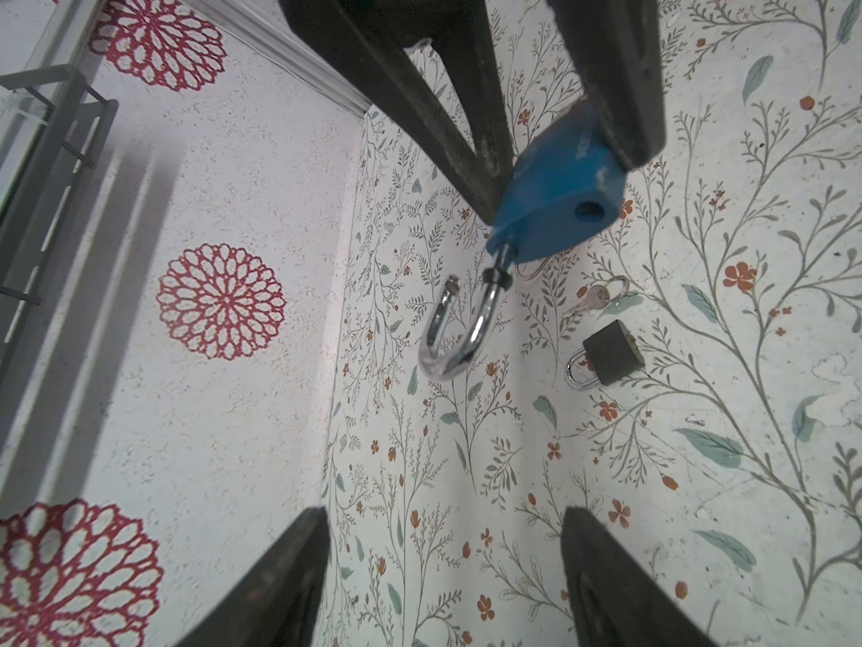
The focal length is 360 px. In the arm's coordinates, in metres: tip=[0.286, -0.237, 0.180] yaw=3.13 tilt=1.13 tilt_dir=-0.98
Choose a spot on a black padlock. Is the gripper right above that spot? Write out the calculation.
Black padlock: at (610, 349)
Spot straight below the gripper: (684, 496)
Error right in the image ≈ -0.022 m
Error up in the image ≈ 0.083 m
Image right, in the arm's axes = (cos(yaw), sin(yaw)) = (cos(3.13), sin(3.13)) = (-1.000, 0.012)
Image up, in the arm's axes = (-sin(yaw), cos(yaw)) = (-0.012, -1.000)
Move = error right × image right + error up × image up = -0.022 × (-1.000, 0.012) + 0.083 × (-0.012, -1.000) = (0.021, -0.083) m
New position = tip + move = (0.286, -0.237) + (0.021, -0.083) = (0.307, -0.320) m
Length of the move = √(0.021² + (-0.083)²) = 0.086 m
Lined up (within 0.02 m)? 0.086 ≥ 0.02, so no
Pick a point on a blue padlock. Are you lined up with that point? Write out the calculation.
Blue padlock: at (563, 196)
Spot straight below the gripper: (684, 496)
Error right in the image ≈ 0.049 m, ignoring height (the point only appears left of the landing spot because of the viewpoint)
Error up in the image ≈ 0.067 m
Image right, in the arm's axes = (cos(yaw), sin(yaw)) = (cos(3.13), sin(3.13)) = (-1.000, 0.012)
Image up, in the arm's axes = (-sin(yaw), cos(yaw)) = (-0.012, -1.000)
Move = error right × image right + error up × image up = 0.049 × (-1.000, 0.012) + 0.067 × (-0.012, -1.000) = (-0.050, -0.066) m
New position = tip + move = (0.286, -0.237) + (-0.050, -0.066) = (0.236, -0.303) m
Length of the move = √((-0.050)² + (-0.066)²) = 0.083 m
Lined up (within 0.02 m)? 0.083 ≥ 0.02, so no
